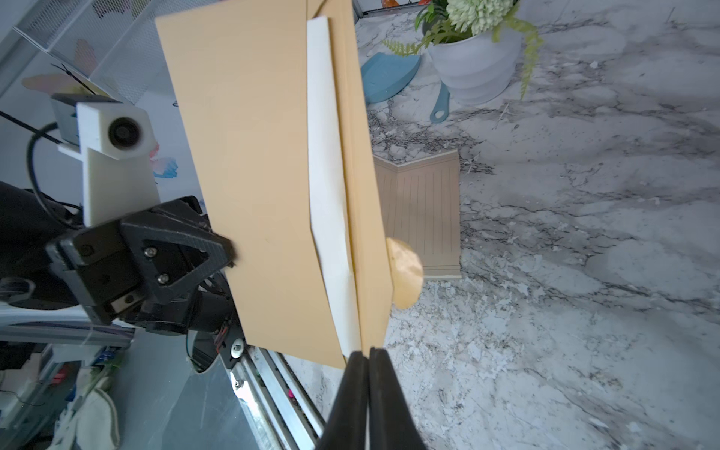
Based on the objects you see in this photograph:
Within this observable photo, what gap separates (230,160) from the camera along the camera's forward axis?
0.143 m

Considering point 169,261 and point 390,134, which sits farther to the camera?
point 390,134

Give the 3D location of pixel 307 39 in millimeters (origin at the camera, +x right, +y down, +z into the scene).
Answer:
(-23, -72, 105)

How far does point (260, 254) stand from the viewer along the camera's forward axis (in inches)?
6.35

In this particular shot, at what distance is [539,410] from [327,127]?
11.53 inches

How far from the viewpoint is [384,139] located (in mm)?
470

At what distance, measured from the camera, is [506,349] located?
26.0cm

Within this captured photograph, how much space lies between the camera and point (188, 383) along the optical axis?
467 millimetres

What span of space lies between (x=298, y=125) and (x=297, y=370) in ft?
1.166

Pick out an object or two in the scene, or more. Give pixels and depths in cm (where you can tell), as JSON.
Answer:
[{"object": "orange envelope", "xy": [249, 175], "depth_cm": 14.2}, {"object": "tan lined letter paper", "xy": [425, 218], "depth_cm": 36.4}, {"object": "white strip", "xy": [329, 195], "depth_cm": 12.1}, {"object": "round seal", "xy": [405, 273]}]

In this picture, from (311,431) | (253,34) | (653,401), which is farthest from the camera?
(653,401)

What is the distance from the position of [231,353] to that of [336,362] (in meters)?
0.359

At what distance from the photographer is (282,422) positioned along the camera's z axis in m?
0.351

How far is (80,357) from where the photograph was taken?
2.305ft

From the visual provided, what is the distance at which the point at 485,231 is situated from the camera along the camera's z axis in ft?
1.035

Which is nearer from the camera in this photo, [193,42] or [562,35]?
[193,42]

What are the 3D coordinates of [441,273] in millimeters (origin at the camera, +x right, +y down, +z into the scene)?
(102, 60, 321)

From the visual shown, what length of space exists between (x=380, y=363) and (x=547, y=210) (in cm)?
30.6
